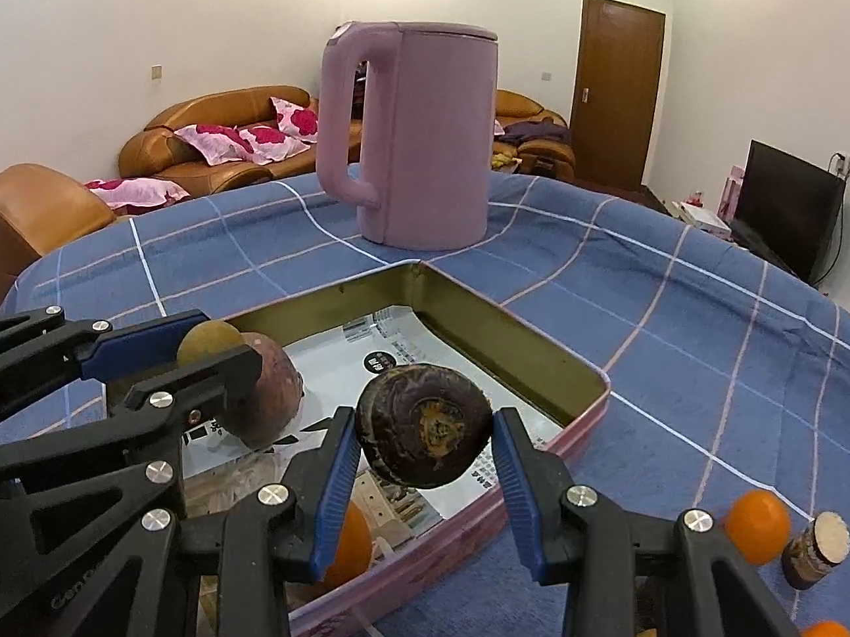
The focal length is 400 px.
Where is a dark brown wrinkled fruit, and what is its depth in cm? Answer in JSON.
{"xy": [424, 419], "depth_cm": 10.9}
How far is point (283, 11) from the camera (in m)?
2.75
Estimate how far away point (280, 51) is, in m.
2.93
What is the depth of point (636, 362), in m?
0.25
